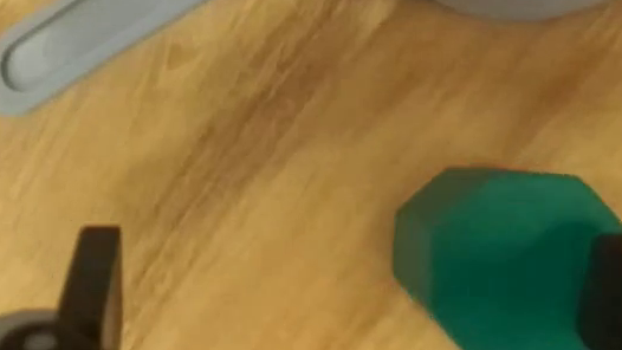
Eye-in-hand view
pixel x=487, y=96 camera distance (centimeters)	21
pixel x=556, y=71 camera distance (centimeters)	21
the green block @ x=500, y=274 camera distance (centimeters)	17
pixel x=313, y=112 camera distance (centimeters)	22
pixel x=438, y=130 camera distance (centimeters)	22
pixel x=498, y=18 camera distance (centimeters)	22
